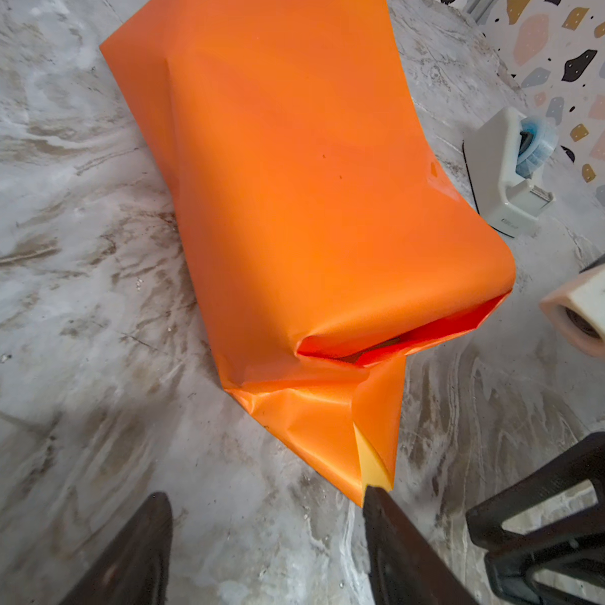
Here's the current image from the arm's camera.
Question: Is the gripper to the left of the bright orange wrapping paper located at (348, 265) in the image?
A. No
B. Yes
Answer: B

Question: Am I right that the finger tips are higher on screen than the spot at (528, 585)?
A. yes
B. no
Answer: A

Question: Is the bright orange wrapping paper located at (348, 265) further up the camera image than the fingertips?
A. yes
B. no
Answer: A

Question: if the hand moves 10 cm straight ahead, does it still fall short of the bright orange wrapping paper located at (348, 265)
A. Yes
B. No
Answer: B

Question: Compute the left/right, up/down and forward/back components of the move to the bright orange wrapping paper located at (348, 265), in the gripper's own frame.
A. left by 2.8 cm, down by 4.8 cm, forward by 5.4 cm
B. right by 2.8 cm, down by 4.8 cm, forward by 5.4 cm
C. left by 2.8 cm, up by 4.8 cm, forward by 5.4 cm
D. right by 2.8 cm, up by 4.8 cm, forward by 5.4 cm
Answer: D

